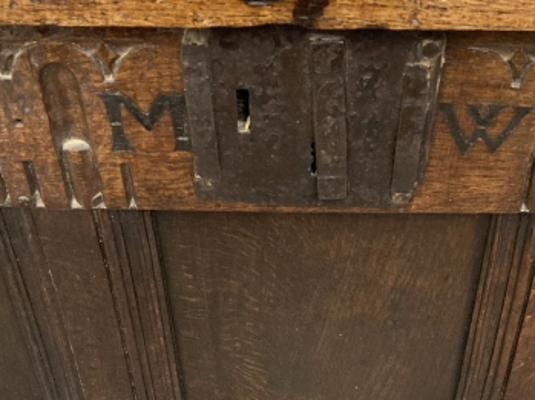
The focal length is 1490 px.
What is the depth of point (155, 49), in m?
1.03
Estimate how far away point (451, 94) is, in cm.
105.5
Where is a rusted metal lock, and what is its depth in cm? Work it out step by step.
Pixel: (308, 114)
Edge pixels: (189, 114), (431, 114)
Apparent span = 431 - 189 = 242 px
Real span: about 17.2 cm
Depth = focal length * real span / apparent span = 1490 * 17.2 / 242 = 105.9 cm
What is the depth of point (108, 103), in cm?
106.3
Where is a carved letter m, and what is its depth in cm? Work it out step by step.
Pixel: (146, 118)
Edge pixels: (108, 117), (187, 120)
Apparent span = sqrt((187 - 108)^2 + (120 - 117)^2) = 79 px
Real span: about 5.7 cm
Depth = focal length * real span / apparent span = 1490 * 5.7 / 79 = 107.5 cm
